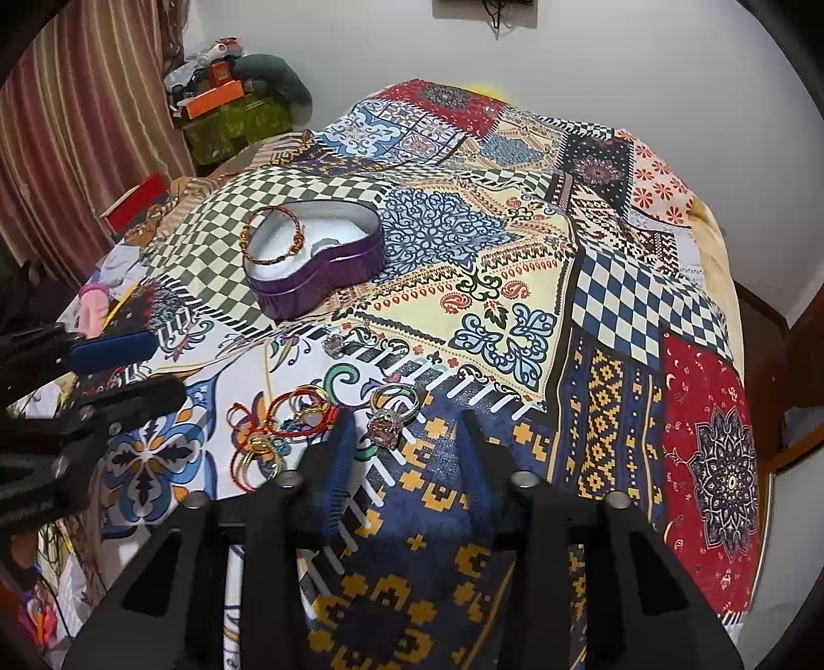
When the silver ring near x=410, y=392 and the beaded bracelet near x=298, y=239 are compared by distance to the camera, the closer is the silver ring.
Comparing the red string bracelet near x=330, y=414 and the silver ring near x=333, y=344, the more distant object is the silver ring.
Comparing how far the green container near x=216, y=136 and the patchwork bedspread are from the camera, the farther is the green container.
